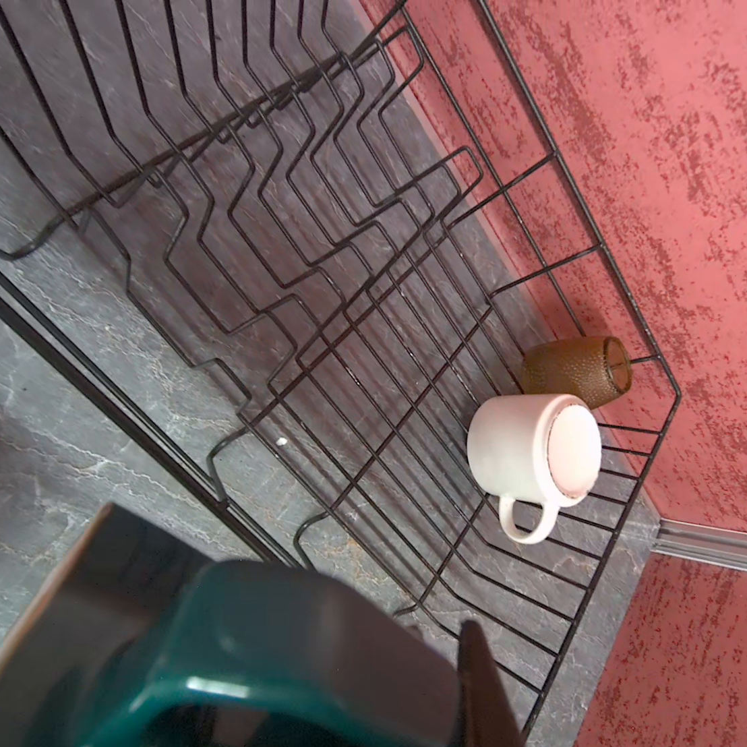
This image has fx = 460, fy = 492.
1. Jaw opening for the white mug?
Approximately 10.6 centimetres.
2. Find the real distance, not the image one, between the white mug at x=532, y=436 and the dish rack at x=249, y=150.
Estimated: 28.2 centimetres.
